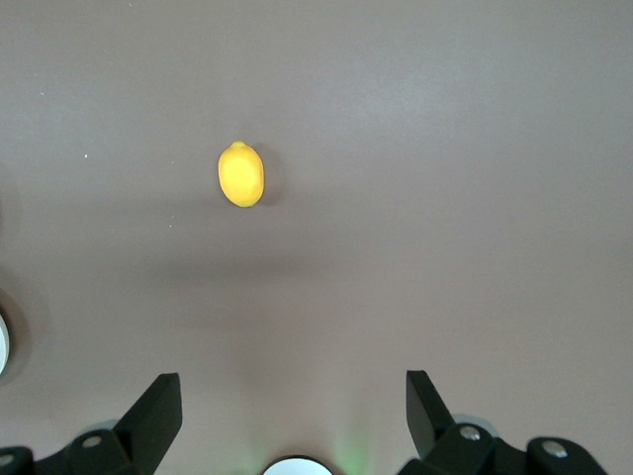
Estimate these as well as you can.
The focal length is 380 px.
**Question:** need to line the fingers up with the yellow lemon at (240,167), which way, left or right?
**Answer:** left

**Question:** Tell me whether the hand should shift up or down, as the wrist camera sees it, to point at the yellow lemon at (240,167).
**Answer:** up

**Question:** tcp to the yellow lemon at (240,167) along the approach axis, how far
Answer in mm. Leave out the unit.
**Answer:** 359

